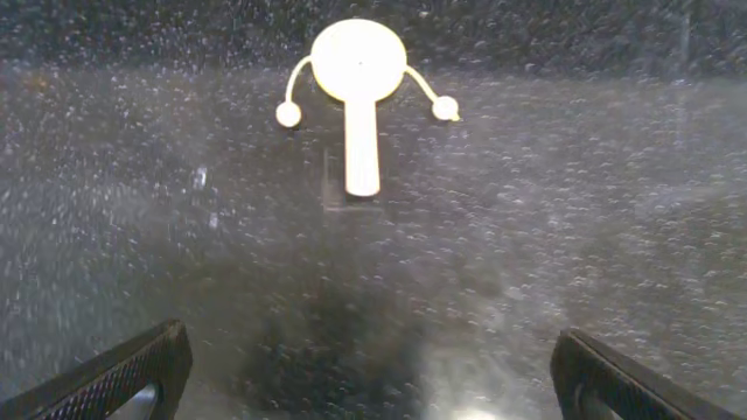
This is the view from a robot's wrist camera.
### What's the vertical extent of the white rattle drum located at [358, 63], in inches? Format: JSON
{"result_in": 0.6}

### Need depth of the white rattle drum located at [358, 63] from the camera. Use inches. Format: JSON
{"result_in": 7.8}

